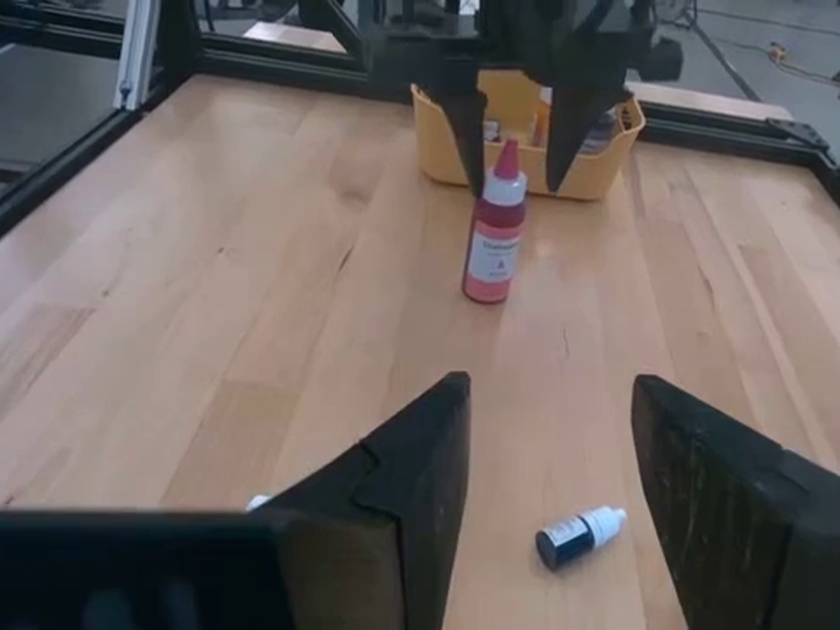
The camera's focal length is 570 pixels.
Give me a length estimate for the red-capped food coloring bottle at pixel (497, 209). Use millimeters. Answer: 113
